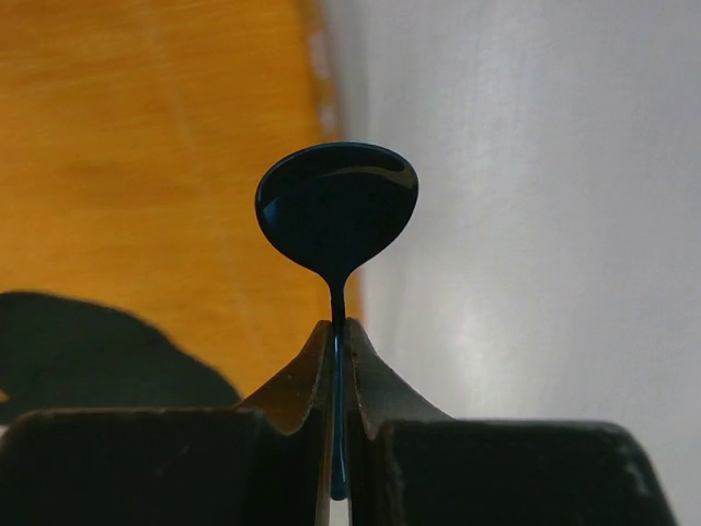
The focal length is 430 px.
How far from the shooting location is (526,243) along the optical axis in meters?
0.163

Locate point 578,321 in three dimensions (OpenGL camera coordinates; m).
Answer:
(0.100, -0.024, -0.186)

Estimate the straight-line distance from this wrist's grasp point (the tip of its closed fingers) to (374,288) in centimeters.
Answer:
3.5

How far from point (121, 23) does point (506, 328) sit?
179 mm

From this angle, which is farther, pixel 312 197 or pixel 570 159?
pixel 570 159

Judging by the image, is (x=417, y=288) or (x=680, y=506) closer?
(x=417, y=288)

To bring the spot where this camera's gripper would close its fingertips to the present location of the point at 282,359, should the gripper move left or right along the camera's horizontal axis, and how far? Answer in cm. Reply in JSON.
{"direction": "left", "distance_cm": 2.9}

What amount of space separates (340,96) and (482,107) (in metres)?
0.044

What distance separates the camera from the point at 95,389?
22.6cm

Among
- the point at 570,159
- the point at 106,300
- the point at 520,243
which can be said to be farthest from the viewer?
the point at 106,300

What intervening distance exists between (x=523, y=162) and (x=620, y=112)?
0.031 m

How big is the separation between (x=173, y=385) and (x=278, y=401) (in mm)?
168

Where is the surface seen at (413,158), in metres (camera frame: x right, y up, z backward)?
(0.021, 0.036, -0.144)

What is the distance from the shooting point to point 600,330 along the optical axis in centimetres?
18.9

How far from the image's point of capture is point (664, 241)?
160 millimetres

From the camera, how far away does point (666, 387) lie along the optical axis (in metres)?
0.211

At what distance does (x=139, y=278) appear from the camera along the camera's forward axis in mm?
177

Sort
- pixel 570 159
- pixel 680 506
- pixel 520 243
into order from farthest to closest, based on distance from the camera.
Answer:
pixel 680 506
pixel 520 243
pixel 570 159

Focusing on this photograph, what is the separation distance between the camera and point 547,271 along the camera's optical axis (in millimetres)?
170

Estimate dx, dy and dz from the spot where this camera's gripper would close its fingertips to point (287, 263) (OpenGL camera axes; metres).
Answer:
(-0.021, 0.021, -0.021)

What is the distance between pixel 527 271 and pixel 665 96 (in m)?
0.072

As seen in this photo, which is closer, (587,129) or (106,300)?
(587,129)

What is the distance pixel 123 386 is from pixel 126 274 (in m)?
0.081

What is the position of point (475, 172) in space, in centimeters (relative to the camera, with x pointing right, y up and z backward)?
(4.3, 3.2, -14.6)

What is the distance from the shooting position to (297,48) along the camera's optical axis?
0.403ft

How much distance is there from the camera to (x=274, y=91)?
0.130 metres

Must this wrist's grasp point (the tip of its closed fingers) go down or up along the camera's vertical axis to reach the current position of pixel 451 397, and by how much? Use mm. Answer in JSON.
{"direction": "down", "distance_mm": 47}
